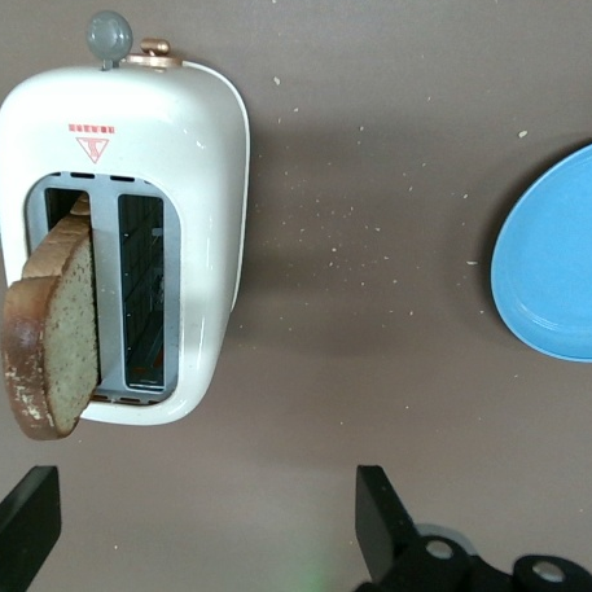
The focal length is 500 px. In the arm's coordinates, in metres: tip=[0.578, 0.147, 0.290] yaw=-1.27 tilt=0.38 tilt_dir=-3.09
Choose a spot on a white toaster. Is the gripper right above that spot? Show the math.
White toaster: pixel (143, 132)
Spot straight below the gripper: (261, 207)
Gap right in the image ≈ -0.050 m
Gap up in the image ≈ 0.088 m
Image right, in the arm's axes = (cos(yaw), sin(yaw)) = (cos(-1.27), sin(-1.27)) = (0.296, -0.955)
Image up, in the arm's axes = (-sin(yaw), cos(yaw)) = (0.955, 0.296)
Move = gap right × image right + gap up × image up = -0.050 × (0.296, -0.955) + 0.088 × (0.955, 0.296) = (0.069, 0.074) m
Target = tip + move = (0.578, 0.147) + (0.069, 0.074) = (0.647, 0.221) m
Distance to move = √(0.069² + 0.074²) = 0.101 m
Lined up (within 0.02 m)? 0.101 ≥ 0.02, so no
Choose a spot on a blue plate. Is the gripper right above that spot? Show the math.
Blue plate: pixel (571, 255)
Spot straight below the gripper: (261, 207)
Gap right in the image ≈ 0.262 m
Gap up in the image ≈ -0.037 m
Image right, in the arm's axes = (cos(yaw), sin(yaw)) = (cos(-1.27), sin(-1.27)) = (0.296, -0.955)
Image up, in the arm's axes = (-sin(yaw), cos(yaw)) = (0.955, 0.296)
Move = gap right × image right + gap up × image up = 0.262 × (0.296, -0.955) + (-0.037) × (0.955, 0.296) = (0.042, -0.261) m
Target = tip + move = (0.578, 0.147) + (0.042, -0.261) = (0.620, -0.114) m
Distance to move = √(0.042² + (-0.261)²) = 0.264 m
Lined up (within 0.02 m)? 0.264 ≥ 0.02, so no
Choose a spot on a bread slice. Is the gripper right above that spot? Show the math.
Bread slice: pixel (48, 327)
Spot straight below the gripper: (261, 207)
Gap right in the image ≈ -0.086 m
Gap up in the image ≈ 0.011 m, ignoring height (the point only appears below the landing spot because of the viewpoint)
Image right, in the arm's axes = (cos(yaw), sin(yaw)) = (cos(-1.27), sin(-1.27)) = (0.296, -0.955)
Image up, in the arm's axes = (-sin(yaw), cos(yaw)) = (0.955, 0.296)
Move = gap right × image right + gap up × image up = -0.086 × (0.296, -0.955) + 0.011 × (0.955, 0.296) = (-0.015, 0.085) m
Target = tip + move = (0.578, 0.147) + (-0.015, 0.085) = (0.563, 0.232) m
Distance to move = √((-0.015)² + 0.085²) = 0.086 m
Lined up (within 0.02 m)? 0.086 ≥ 0.02, so no
